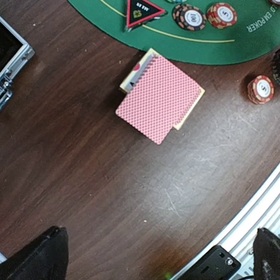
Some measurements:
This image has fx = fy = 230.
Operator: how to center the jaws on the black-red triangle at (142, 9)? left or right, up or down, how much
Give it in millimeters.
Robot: left 24, then up 116
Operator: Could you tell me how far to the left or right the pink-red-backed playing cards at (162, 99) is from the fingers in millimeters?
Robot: right 3
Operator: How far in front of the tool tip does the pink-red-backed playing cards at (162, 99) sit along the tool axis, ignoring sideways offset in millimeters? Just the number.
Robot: 191
